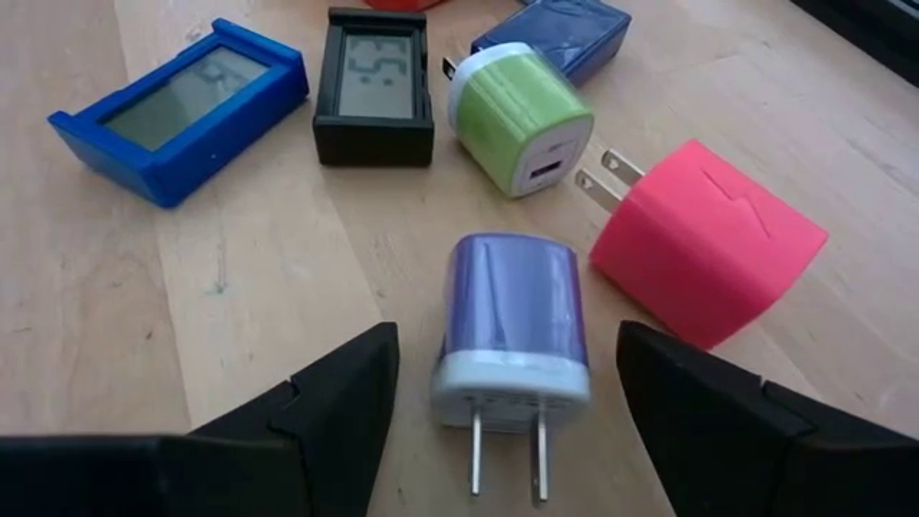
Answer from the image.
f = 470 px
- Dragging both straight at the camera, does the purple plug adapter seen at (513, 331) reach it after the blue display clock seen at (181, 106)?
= no
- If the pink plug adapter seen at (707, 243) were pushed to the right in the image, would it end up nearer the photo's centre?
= no
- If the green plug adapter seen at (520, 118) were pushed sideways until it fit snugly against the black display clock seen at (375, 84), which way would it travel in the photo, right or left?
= left
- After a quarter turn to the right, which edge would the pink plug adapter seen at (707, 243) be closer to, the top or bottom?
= bottom
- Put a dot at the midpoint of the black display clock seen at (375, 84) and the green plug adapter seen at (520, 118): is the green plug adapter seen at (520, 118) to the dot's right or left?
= right
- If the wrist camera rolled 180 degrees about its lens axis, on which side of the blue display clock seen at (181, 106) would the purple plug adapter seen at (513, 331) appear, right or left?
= left
